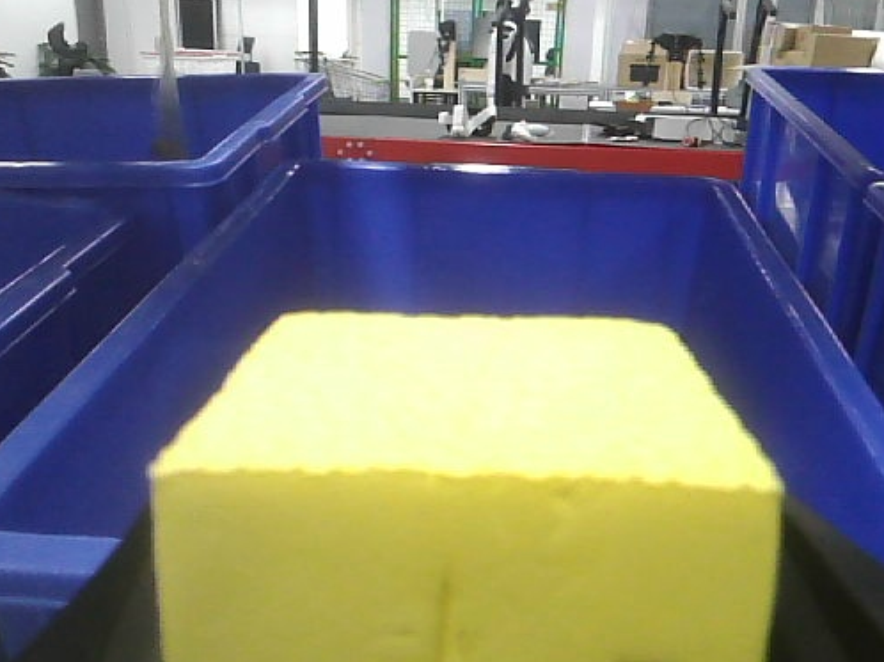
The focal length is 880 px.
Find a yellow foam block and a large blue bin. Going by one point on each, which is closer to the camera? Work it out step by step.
Yellow foam block: at (453, 538), depth ≈ 7.1 cm
Large blue bin: at (334, 236), depth ≈ 72.2 cm
Depths: 7.1 < 72.2
Answer: yellow foam block
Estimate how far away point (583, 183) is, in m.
0.693
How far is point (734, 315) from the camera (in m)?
0.572
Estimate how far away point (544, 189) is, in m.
0.696
